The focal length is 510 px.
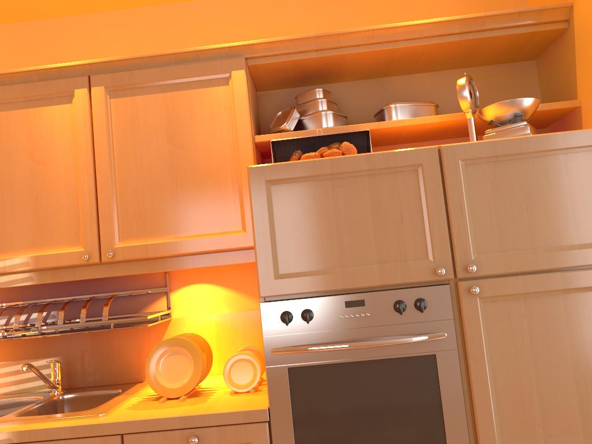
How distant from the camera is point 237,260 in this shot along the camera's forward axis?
1878 millimetres

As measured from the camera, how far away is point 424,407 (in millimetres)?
1514

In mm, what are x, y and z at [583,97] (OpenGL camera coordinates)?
(1033, 448, -1845)

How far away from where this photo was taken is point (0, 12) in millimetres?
2235

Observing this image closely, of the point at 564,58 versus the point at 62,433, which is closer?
the point at 62,433

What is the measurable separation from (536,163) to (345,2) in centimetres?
117

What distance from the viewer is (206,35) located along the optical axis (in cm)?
228

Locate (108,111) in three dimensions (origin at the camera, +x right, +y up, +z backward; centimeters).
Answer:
(-71, 42, -193)

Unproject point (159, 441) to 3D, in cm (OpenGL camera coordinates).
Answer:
(-41, -66, -154)

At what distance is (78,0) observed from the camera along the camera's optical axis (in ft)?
7.24

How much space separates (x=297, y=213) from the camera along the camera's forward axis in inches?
62.6

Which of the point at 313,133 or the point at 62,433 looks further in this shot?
the point at 313,133

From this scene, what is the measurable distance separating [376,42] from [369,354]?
114cm

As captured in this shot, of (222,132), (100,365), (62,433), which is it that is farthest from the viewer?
(100,365)

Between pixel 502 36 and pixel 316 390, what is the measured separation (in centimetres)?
144

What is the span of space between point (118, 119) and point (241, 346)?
1028 millimetres

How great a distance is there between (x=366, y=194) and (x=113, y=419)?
104cm

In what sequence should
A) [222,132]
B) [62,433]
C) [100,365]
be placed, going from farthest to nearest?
[100,365] > [222,132] > [62,433]

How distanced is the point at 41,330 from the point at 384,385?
1.46 meters

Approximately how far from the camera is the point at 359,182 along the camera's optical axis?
5.21ft

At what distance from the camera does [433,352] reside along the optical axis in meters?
1.52

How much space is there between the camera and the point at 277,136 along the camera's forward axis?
6.27 ft

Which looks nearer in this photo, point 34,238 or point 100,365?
point 34,238
